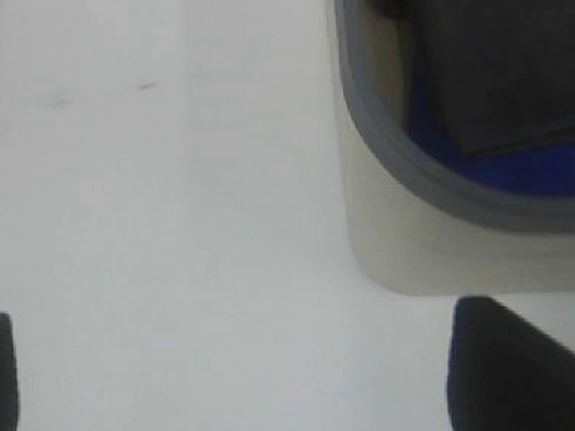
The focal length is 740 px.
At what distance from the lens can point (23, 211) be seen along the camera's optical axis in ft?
1.335

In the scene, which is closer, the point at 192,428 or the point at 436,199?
the point at 436,199

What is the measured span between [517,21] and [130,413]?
28.6 cm

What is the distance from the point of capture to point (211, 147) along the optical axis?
0.421 meters

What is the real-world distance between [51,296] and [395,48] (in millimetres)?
240

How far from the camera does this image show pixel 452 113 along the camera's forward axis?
394 mm

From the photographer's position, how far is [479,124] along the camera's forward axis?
39.1 centimetres

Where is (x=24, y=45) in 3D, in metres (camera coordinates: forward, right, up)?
(0.440, -0.161, 0.104)

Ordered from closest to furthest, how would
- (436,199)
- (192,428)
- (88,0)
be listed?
1. (436,199)
2. (192,428)
3. (88,0)

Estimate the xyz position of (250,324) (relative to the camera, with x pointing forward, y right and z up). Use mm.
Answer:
(390, -20, -57)

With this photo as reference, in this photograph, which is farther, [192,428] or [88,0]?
[88,0]

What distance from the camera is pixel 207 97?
1.415ft

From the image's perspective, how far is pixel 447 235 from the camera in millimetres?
240

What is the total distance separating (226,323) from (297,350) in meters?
0.039

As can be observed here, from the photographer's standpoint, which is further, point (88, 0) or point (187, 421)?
point (88, 0)

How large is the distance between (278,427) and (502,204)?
0.221m

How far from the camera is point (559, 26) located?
1.314 feet

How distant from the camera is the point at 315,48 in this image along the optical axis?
1.452ft

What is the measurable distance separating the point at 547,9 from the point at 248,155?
6.95 inches

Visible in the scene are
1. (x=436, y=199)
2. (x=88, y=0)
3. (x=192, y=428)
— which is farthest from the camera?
(x=88, y=0)

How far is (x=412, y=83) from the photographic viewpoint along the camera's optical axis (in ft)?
1.391

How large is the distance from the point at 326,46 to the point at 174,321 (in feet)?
0.606

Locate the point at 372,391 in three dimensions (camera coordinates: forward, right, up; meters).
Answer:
(0.382, 0.041, -0.087)
